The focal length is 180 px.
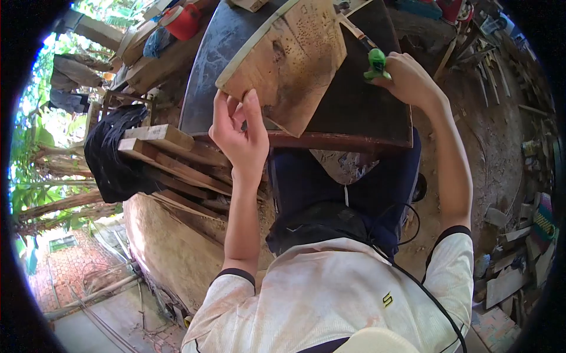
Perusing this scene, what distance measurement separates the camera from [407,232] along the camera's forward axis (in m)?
1.002

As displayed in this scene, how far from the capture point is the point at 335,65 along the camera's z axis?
0.334m

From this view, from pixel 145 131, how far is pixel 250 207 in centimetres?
36.5

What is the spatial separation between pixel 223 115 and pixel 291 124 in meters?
0.150

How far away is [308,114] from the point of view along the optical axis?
35.7 centimetres

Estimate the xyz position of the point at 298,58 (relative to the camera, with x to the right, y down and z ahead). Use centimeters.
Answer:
(1.9, -19.5, 23.6)

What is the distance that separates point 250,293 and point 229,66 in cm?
38.2

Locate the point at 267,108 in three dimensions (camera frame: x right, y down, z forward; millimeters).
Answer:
(-28, -110, 251)

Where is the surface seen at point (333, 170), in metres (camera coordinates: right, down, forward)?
(0.281, -0.073, 1.070)

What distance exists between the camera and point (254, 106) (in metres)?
0.213

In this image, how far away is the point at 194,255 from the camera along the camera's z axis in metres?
1.300

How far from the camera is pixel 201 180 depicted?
0.637 meters

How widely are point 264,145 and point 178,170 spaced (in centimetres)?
44.4

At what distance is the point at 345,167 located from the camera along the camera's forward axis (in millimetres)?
1053

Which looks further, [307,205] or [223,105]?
[307,205]

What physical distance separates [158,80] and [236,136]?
143.3 cm

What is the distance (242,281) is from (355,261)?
235mm

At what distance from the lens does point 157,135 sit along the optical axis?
34.7cm

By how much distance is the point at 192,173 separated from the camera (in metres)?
0.608
